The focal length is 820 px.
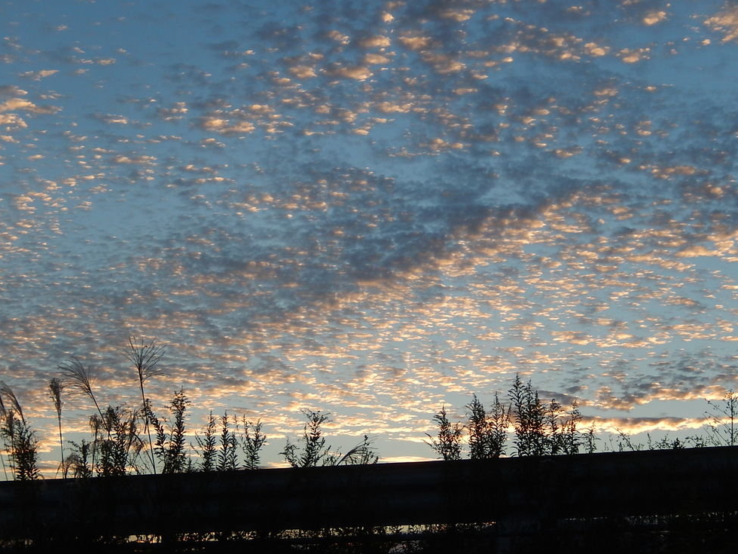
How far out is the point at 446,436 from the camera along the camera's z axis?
7.65 m

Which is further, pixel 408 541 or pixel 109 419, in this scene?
pixel 109 419

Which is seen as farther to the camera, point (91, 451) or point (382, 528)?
point (91, 451)

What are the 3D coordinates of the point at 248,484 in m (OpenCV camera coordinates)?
(-1.06, 1.81, 7.20)

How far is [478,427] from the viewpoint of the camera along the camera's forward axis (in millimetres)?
7707

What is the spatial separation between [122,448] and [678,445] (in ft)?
17.1

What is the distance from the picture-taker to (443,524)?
689cm

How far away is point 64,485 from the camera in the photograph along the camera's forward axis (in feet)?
24.7

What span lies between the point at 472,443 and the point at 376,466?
37.4 inches

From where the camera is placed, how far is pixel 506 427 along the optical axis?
7.75 meters

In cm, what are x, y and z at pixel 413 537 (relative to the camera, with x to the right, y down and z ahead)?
(36, 212, 668)

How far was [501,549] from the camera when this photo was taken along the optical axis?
656cm

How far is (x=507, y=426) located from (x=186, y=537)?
306 cm

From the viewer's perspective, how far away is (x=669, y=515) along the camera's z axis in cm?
667

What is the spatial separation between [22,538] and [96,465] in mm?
1178

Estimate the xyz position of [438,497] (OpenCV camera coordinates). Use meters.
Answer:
(0.61, 1.91, 7.16)

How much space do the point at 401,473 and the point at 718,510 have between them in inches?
103

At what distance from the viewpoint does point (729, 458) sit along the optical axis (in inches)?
289

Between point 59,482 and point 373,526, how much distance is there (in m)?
3.05

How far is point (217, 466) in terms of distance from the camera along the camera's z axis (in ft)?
24.4
